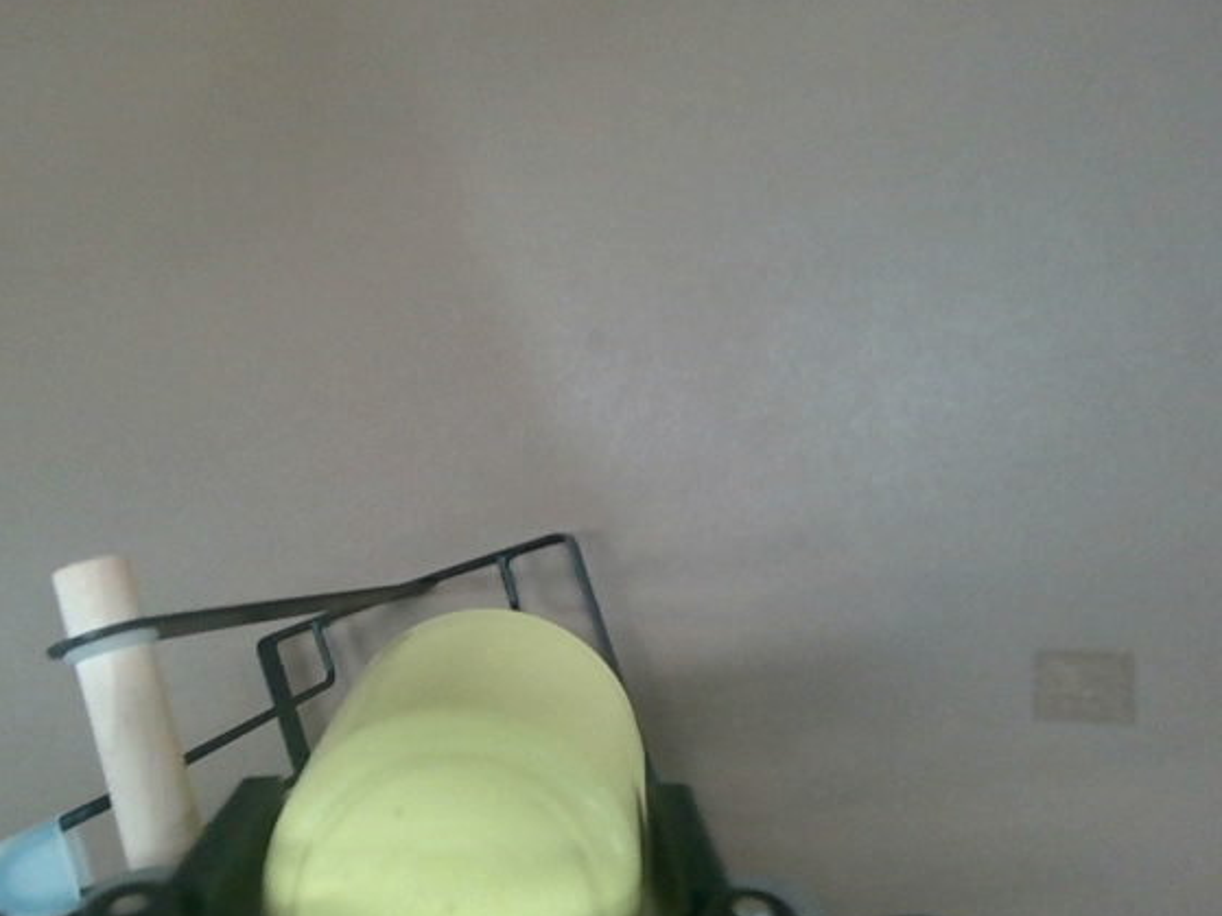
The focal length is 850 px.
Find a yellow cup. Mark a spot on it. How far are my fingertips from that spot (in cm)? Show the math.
Where the fingertips would meet: pixel (472, 818), depth ≈ 16.4 cm
Yellow cup: pixel (457, 862), depth ≈ 12.2 cm
Ahead = object depth − fingertip depth = 12.2 − 16.4 = -4.2 cm
Right of the fingertips ≈ 0.1 cm
Down from the fingertips ≈ -0.9 cm
Straight-line distance = √(ahead² + right² + down²) = √((-4.2)² + 0.1² + (-0.9)²) = 4.3 cm
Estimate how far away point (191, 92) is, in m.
0.359
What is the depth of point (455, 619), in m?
0.183
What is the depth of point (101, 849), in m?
0.297
